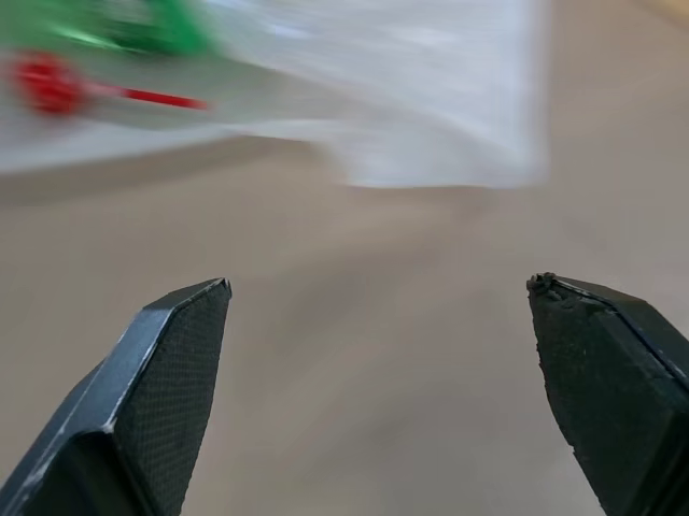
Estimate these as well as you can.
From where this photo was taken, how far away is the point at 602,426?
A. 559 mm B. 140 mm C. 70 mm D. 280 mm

C. 70 mm

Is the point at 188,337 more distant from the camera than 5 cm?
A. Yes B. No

A. Yes

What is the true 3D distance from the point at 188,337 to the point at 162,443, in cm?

1.9 cm

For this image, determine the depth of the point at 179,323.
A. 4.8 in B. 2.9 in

B. 2.9 in

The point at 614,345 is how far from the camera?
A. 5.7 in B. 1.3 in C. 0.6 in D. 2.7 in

D. 2.7 in

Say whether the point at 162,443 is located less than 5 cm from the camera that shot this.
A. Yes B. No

B. No

